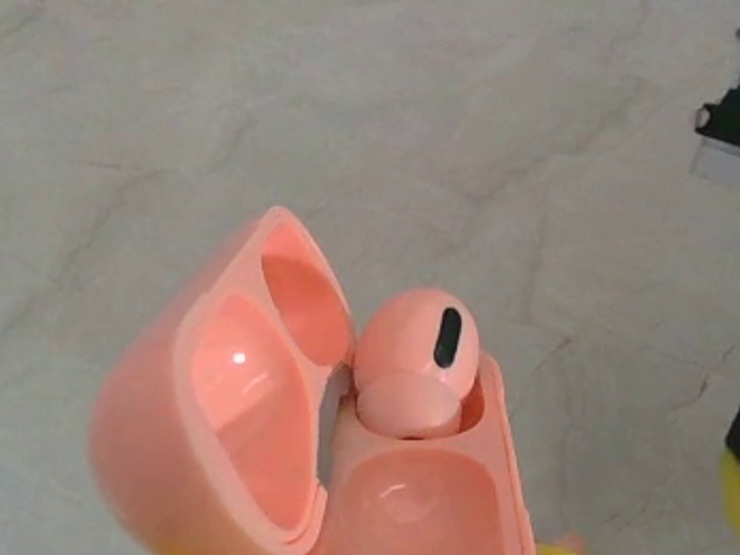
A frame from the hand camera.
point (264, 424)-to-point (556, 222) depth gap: 288 mm
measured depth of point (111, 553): 244 mm
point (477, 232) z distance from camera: 353 mm
